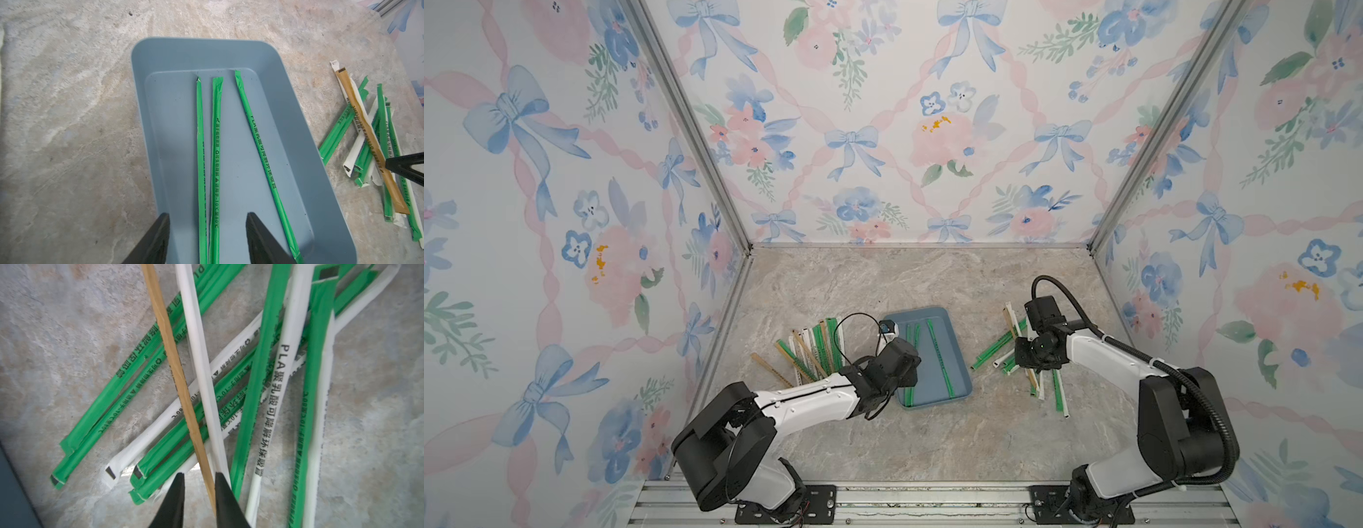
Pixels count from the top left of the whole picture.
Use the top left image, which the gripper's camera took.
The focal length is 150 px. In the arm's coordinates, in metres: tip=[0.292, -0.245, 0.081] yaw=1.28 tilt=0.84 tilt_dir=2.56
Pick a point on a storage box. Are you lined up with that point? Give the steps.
Storage box: at (229, 54)
Where the gripper would land if lowered straight down: (191, 206)
Error right in the picture ≈ 0.039 m
Error up in the picture ≈ 0.168 m
Picture right, in the arm's axes = (cos(yaw), sin(yaw)) = (cos(1.28), sin(1.28)) = (0.287, 0.958)
Picture up, in the arm's axes = (-sin(yaw), cos(yaw)) = (-0.958, 0.287)
Move = error right * picture right + error up * picture up = 0.039 * (0.287, 0.958) + 0.168 * (-0.958, 0.287) = (-0.150, 0.086) m
New position = tip + move = (0.292, -0.245) + (-0.150, 0.086) = (0.142, -0.159) m
Distance to move = sqrt((-0.150)^2 + 0.086^2) = 0.173 m
Lined up (within 0.02 m)? 0.173 >= 0.02, so no
